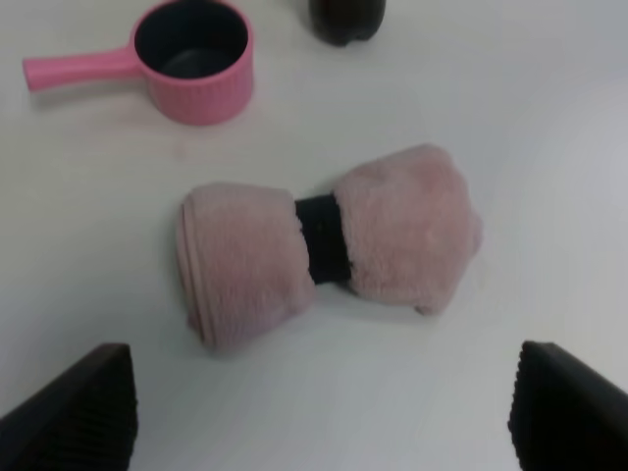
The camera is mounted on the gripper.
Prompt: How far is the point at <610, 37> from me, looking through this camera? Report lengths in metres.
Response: 0.537 metres

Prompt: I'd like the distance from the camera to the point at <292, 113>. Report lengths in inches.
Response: 18.8 inches

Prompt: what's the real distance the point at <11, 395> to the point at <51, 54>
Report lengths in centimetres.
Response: 28.0 centimetres

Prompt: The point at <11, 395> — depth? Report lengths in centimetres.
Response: 36.5 centimetres

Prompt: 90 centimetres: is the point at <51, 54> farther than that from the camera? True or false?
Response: False

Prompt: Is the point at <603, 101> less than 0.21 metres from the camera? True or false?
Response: False

